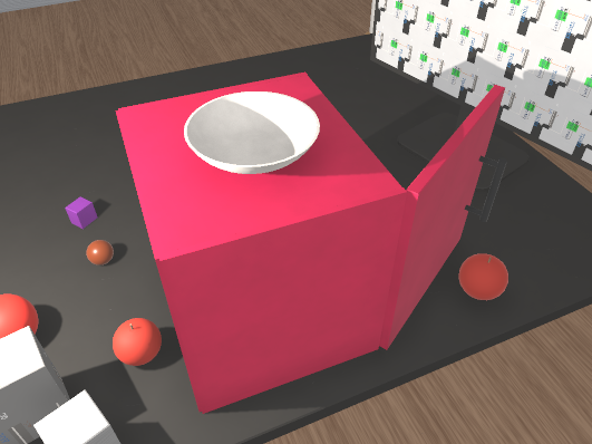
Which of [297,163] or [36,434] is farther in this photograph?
[36,434]

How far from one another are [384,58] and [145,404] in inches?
31.81

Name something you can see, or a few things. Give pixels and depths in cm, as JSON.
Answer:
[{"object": "box", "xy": [12, 386], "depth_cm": 55.6}, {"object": "bowl", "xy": [252, 132], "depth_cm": 58.6}, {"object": "block", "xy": [81, 441], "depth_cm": 53.9}]

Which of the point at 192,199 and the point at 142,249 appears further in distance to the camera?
the point at 142,249

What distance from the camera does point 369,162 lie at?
1.808 ft

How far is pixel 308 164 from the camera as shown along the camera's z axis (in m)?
0.55

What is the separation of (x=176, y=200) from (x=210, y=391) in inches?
9.77

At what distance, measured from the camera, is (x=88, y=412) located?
0.56 meters

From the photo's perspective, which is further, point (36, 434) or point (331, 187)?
point (36, 434)

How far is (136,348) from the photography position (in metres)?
0.66

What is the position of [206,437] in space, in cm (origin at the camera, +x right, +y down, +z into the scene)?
(-10.7, 25.9, 62.6)

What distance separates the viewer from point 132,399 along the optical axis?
2.172 feet

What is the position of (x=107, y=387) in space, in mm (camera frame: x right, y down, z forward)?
(-243, 213, 674)

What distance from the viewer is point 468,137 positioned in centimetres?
60.1

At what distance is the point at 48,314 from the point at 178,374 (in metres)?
0.23

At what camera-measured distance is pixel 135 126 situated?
1.979 feet

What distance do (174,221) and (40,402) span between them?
0.954 feet

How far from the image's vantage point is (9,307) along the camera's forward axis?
2.233ft
